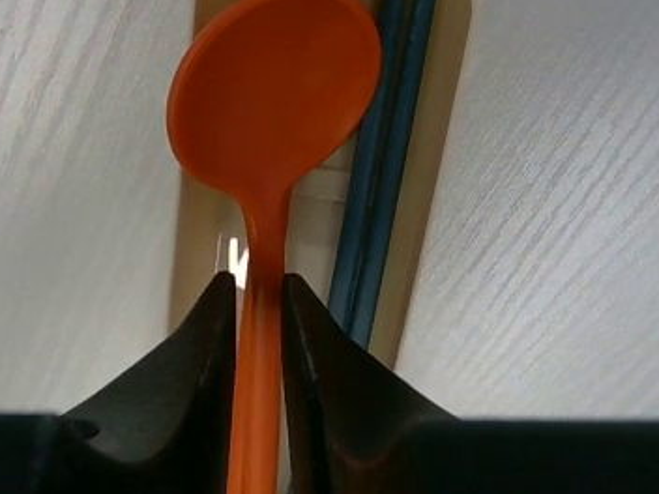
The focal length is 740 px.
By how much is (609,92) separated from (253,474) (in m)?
0.109

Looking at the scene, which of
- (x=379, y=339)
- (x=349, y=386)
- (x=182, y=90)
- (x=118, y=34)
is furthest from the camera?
(x=379, y=339)

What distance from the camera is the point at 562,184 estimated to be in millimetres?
156

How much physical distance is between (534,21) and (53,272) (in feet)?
0.391

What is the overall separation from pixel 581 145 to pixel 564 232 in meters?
0.020

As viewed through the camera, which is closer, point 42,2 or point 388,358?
point 42,2

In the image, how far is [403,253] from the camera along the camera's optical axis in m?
0.164

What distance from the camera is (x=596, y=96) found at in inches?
5.81

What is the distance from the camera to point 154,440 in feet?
0.233

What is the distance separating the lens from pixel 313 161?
0.133m

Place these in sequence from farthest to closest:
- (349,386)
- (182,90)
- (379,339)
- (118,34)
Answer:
(379,339), (118,34), (182,90), (349,386)

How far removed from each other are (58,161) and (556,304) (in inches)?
4.52

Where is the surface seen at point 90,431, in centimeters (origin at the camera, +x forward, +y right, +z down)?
(7.2, -2.4, 1.8)

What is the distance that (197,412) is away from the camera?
83mm

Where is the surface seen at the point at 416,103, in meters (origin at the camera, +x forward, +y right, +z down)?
(0.147, 0.017, -0.029)

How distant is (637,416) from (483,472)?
0.162 meters

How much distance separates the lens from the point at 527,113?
14.9 centimetres

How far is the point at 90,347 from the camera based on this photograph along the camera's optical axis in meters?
0.179

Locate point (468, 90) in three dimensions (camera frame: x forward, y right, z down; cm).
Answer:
(14.8, 2.8, -3.1)

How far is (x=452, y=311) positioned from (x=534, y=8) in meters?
0.068

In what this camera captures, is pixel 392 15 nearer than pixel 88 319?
Yes

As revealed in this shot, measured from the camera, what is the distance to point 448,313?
0.170 meters
